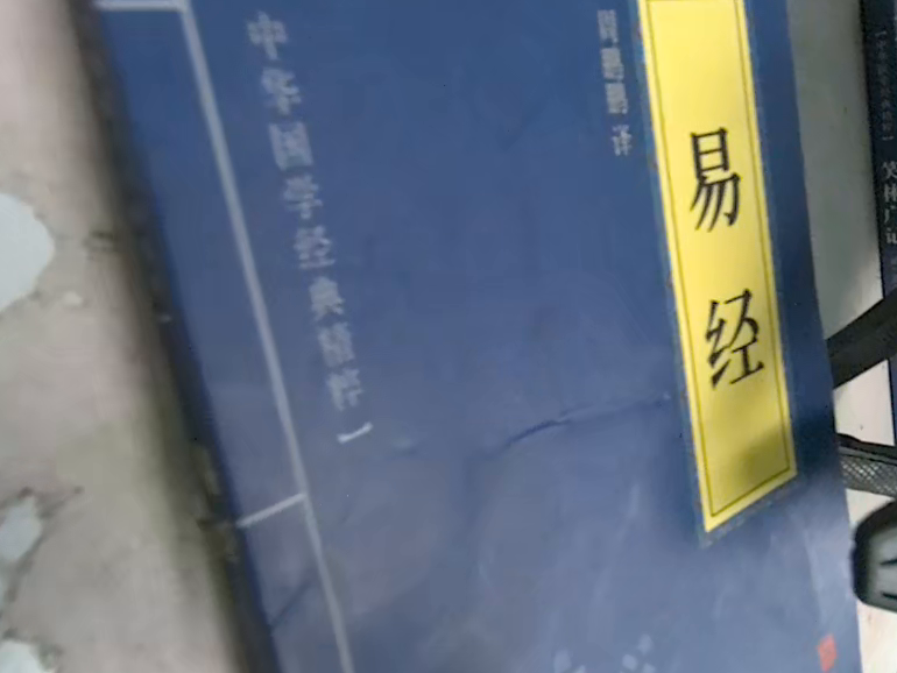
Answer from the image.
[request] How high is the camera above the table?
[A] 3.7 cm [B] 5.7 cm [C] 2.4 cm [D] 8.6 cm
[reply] D
